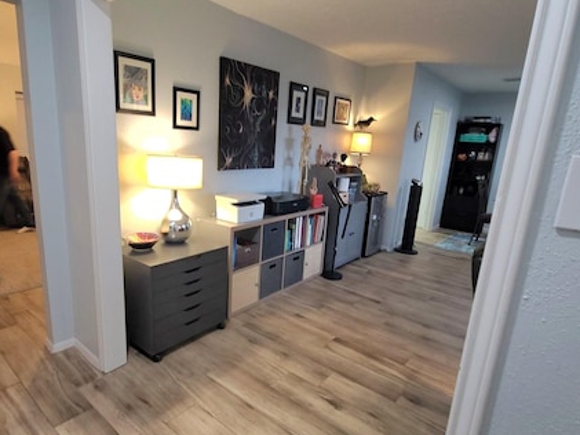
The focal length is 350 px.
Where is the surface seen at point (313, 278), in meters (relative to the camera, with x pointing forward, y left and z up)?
(3.54, -0.21, -0.62)

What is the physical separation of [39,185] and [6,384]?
1.06m

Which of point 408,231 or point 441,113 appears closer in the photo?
point 408,231

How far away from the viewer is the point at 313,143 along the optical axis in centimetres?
396

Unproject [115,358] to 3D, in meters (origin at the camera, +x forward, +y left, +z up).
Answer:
(1.84, 0.99, -0.79)

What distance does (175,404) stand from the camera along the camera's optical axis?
166cm

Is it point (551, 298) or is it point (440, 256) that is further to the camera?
point (440, 256)

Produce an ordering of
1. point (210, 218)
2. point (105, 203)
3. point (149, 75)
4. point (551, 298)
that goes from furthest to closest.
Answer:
point (210, 218), point (149, 75), point (105, 203), point (551, 298)

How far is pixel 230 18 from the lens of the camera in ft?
8.96

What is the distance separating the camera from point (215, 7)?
8.52 ft

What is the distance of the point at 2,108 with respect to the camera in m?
4.77

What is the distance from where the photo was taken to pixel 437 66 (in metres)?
4.50

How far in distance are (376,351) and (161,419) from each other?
4.58 ft

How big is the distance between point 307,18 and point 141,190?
188cm

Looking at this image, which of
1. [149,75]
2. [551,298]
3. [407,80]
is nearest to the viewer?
[551,298]

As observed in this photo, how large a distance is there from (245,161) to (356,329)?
5.33 feet

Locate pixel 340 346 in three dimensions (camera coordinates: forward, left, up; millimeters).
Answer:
(2360, -319, -858)

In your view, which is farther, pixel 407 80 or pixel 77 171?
pixel 407 80

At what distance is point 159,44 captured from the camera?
7.40ft

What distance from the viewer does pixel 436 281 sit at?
3774 mm

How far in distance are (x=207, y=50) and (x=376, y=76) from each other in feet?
8.48

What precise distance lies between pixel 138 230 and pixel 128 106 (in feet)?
2.65

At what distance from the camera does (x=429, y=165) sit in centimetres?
608
